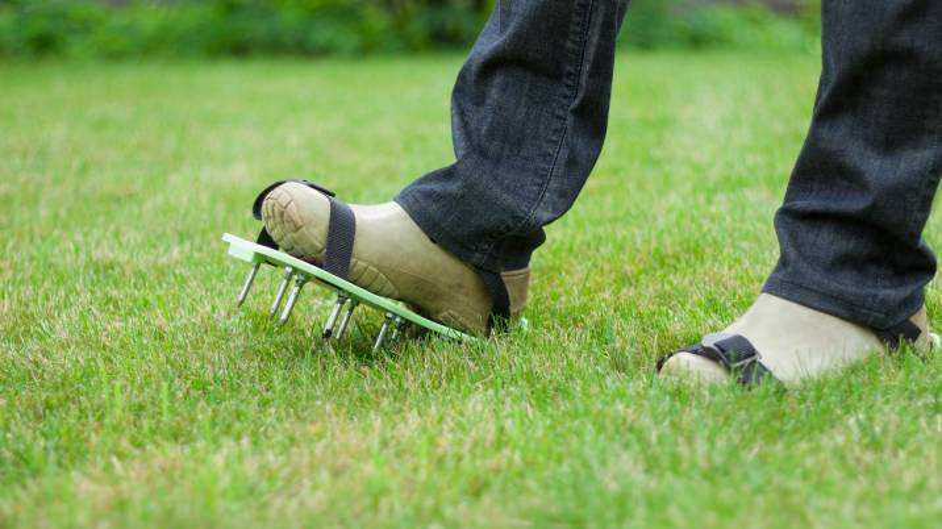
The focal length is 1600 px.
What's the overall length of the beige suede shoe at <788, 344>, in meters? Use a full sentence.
The actual length of the beige suede shoe at <788, 344> is close to 0.27 metres.

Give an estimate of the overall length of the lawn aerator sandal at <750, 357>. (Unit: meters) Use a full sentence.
The estimate for the length of the lawn aerator sandal at <750, 357> is 0.28 metres.

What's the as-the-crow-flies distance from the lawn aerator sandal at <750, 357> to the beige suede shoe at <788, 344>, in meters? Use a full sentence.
The lawn aerator sandal at <750, 357> and the beige suede shoe at <788, 344> are 0.05 metres apart.

